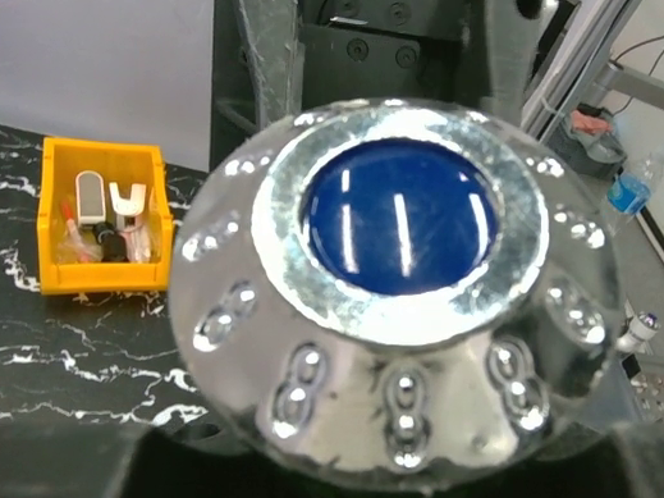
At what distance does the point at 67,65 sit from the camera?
0.75 meters

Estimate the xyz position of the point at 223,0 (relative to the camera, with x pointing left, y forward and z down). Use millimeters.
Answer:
(29, 156, -68)

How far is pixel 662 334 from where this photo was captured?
6.936 feet

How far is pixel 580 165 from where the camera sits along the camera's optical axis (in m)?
2.93

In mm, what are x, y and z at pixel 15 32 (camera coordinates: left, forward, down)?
(377, 717, -260)

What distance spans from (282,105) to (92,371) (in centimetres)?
50.6

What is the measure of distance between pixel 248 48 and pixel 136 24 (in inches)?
25.87

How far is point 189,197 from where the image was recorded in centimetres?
76.1

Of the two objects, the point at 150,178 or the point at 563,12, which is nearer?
the point at 563,12

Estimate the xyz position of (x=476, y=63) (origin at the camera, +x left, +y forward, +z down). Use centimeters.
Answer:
(-3.8, 14.0, -4.8)

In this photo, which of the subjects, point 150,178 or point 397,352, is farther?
point 150,178

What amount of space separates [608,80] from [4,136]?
2.581 feet

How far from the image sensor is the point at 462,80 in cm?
15.0

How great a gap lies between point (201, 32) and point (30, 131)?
0.852 feet

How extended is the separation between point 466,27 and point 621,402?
74.0cm

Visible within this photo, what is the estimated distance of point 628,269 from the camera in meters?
2.40

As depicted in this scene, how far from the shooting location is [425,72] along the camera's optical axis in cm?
17.2

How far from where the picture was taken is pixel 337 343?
6.1 cm

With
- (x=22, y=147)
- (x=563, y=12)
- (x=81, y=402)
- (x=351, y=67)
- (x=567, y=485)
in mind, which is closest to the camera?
(x=567, y=485)

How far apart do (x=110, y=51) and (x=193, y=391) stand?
0.44 m

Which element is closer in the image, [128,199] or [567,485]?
[567,485]

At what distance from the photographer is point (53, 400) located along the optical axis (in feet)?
1.73

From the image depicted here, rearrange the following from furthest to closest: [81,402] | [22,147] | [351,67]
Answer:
[22,147]
[81,402]
[351,67]
